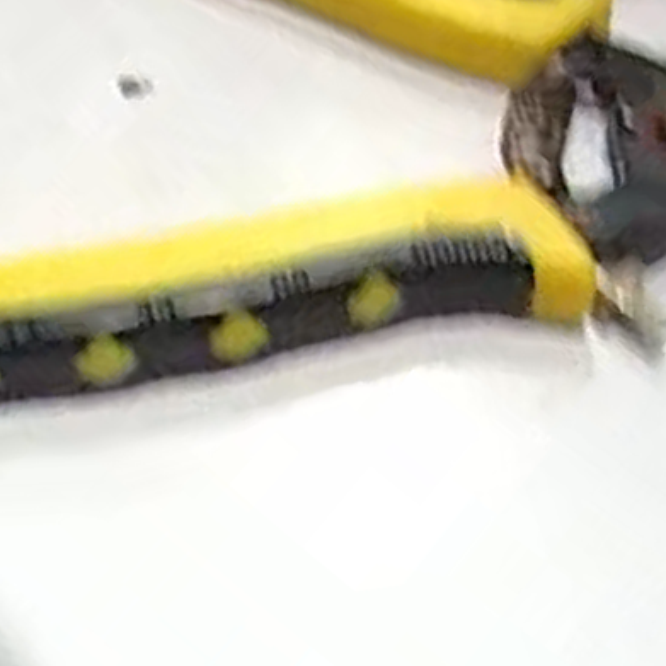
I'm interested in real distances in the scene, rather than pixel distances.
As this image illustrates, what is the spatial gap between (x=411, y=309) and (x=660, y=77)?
0.062m

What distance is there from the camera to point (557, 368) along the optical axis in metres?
0.176

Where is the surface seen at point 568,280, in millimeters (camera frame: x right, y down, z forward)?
(32, -7, 175)

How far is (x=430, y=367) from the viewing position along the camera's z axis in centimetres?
17.7

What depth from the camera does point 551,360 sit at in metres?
0.176

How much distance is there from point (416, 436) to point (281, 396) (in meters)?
0.019

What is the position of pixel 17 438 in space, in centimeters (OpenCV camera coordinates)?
(-4.0, 1.3, 16.8)

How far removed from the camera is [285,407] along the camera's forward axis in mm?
174

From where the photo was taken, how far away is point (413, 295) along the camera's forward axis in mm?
174

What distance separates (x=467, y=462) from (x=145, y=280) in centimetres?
4.8

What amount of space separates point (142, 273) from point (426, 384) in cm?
4.0

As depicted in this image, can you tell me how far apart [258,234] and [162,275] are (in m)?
0.014

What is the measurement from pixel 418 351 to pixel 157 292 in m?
0.036

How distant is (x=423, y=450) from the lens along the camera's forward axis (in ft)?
0.563

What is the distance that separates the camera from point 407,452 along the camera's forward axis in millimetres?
171

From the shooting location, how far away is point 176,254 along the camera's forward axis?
0.171 meters

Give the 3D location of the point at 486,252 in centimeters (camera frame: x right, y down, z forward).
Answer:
(2.1, -1.1, 17.3)

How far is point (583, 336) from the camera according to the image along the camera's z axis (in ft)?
0.582
